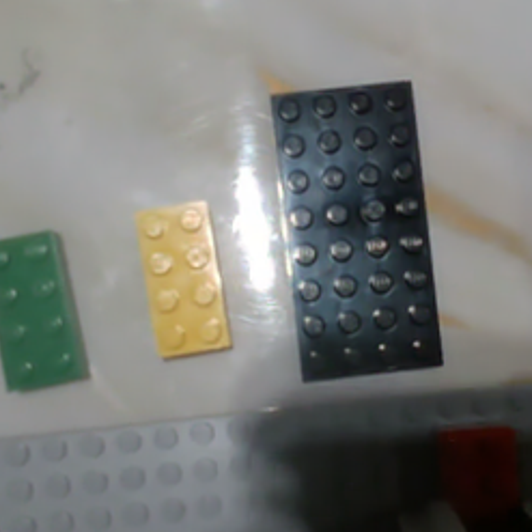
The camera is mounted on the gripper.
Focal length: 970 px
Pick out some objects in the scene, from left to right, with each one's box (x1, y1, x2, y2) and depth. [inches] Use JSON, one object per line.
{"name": "yellow lego brick", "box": [136, 202, 233, 360], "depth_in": 8.3}
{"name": "black lego brick", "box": [271, 82, 444, 381], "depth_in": 8.5}

